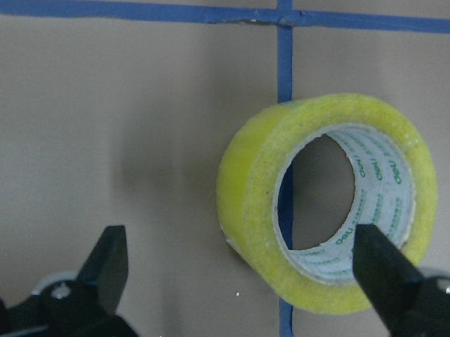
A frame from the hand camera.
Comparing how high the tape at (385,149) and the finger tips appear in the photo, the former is higher.
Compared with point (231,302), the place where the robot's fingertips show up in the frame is higher.
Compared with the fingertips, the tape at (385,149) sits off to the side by 80 millimeters right.
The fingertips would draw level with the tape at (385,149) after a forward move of 51 millimeters.
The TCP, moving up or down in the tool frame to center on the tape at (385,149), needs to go 26 millimeters up.
